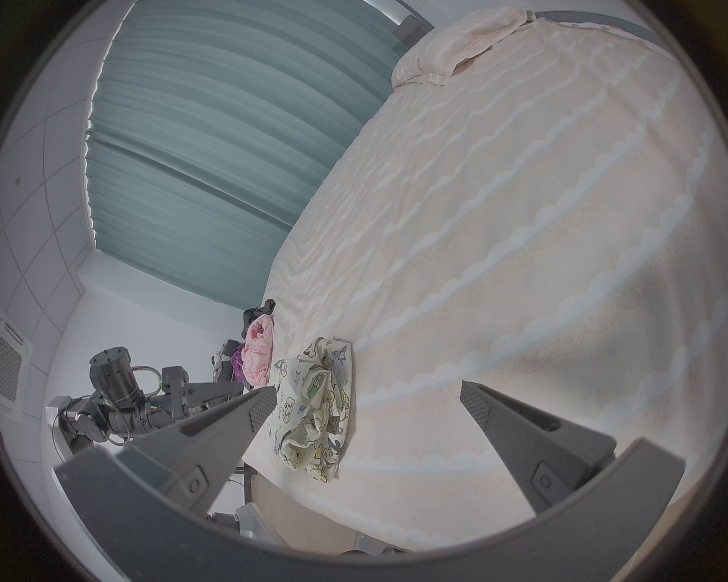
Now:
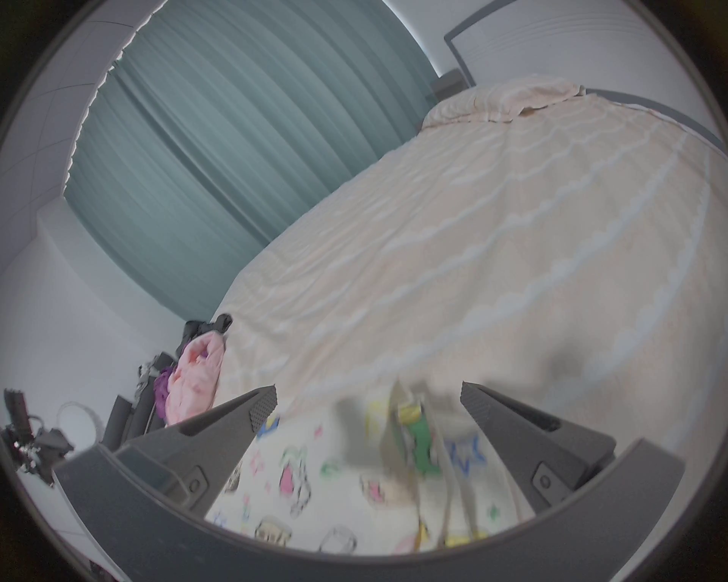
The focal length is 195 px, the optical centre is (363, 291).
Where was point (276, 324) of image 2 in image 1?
[297, 303]
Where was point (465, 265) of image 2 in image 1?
[363, 263]
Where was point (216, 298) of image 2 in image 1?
[262, 284]
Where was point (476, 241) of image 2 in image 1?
[372, 246]
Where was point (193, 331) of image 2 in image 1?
[250, 317]
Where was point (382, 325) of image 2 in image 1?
[331, 300]
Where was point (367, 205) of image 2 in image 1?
[342, 201]
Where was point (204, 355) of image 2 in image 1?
[261, 331]
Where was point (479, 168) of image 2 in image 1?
[398, 165]
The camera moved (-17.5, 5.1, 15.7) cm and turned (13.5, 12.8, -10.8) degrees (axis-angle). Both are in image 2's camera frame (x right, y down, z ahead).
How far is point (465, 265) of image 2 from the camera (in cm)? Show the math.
In image 1: (363, 263)
Lens distortion: too large to triangulate
Depth by eye ≈ 17.8 cm
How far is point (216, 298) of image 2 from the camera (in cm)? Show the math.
In image 1: (262, 284)
Lens distortion: too large to triangulate
Depth by eye ≈ 165.5 cm
